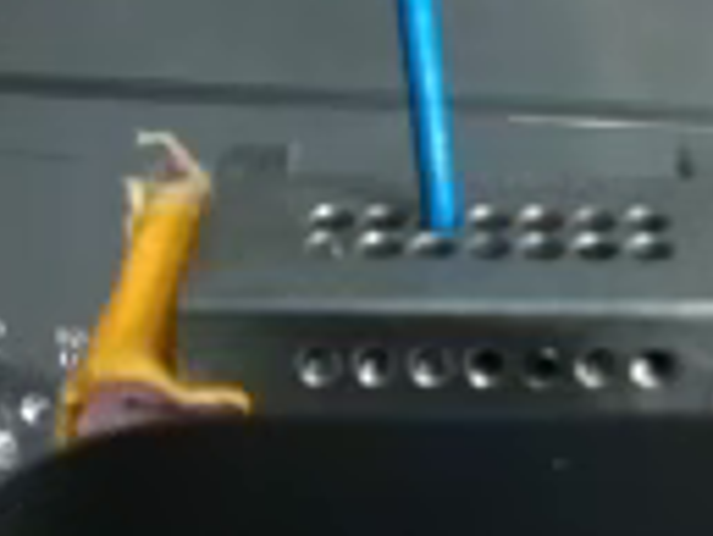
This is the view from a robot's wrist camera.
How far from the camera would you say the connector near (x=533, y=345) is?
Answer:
11.3 centimeters, roughly.
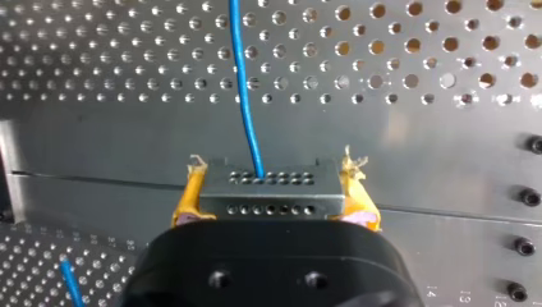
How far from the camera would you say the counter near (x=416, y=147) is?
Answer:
23.4 centimeters, roughly.
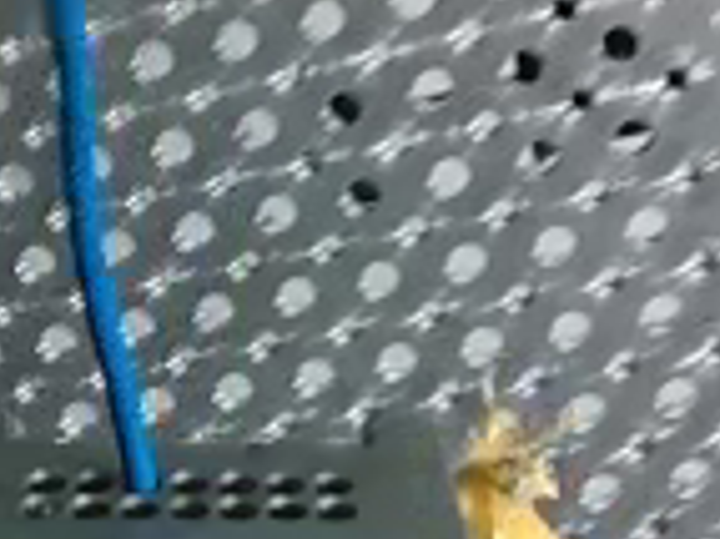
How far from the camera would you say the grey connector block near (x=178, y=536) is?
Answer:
11.4 centimeters, roughly.
